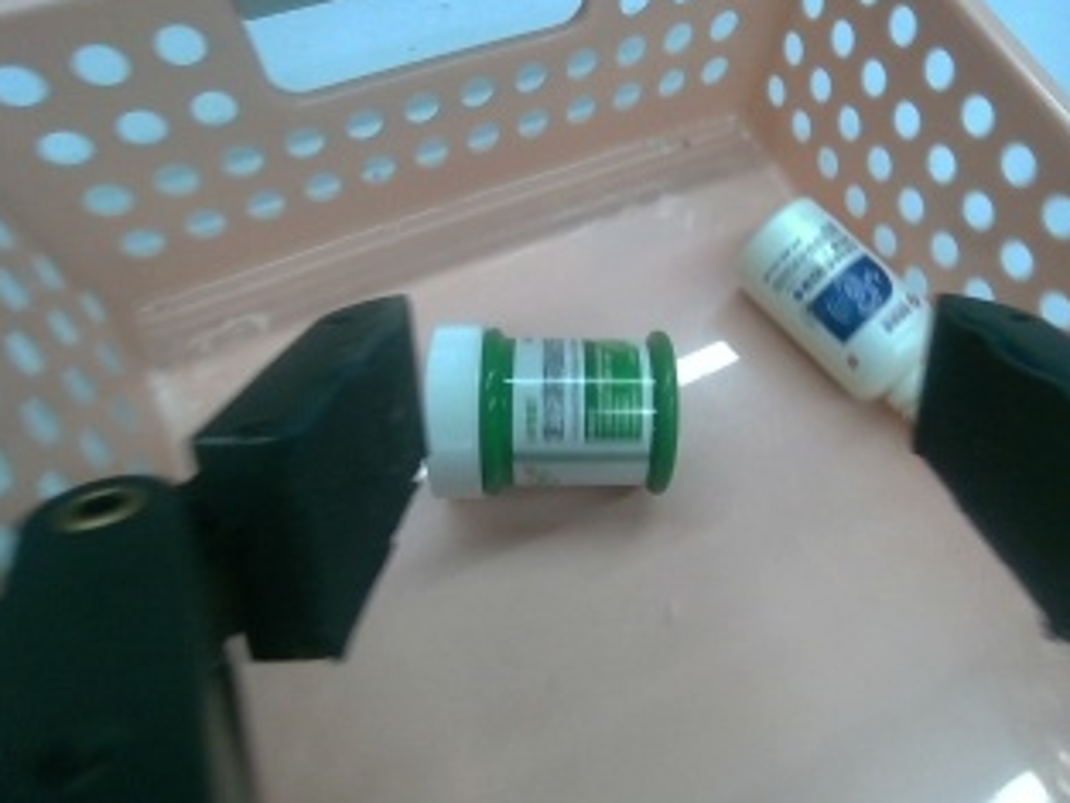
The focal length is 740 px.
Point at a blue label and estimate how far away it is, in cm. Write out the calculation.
Pixel: (832, 298)
Endpoints: (824, 325), (880, 269)
Span in the image = √((880 - 824)² + (325 - 269)²) = 79 px
Real span ≈ 2.0 cm
Distance from the camera = focal length · real span / span in the image = 740 · 2.0 / 79 = 18.7 cm
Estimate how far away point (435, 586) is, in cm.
17.7
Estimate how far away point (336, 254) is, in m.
0.208
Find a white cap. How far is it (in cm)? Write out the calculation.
Pixel: (452, 411)
Endpoints: (454, 326), (454, 497)
Span in the image = 497 - 326 = 171 px
Real span ≈ 3.8 cm
Distance from the camera = focal length · real span / span in the image = 740 · 3.8 / 171 = 16.4 cm
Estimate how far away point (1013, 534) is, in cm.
8.5
